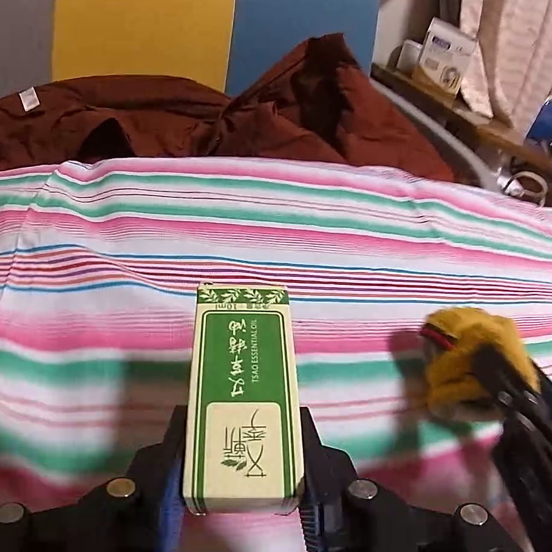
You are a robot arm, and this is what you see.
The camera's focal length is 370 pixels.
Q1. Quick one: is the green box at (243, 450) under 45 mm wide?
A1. yes

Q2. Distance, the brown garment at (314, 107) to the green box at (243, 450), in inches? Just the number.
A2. 28.9

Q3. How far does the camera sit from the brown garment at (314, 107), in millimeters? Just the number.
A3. 646

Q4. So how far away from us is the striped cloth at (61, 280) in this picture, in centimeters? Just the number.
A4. 20.0

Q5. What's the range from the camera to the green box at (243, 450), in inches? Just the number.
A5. 3.6

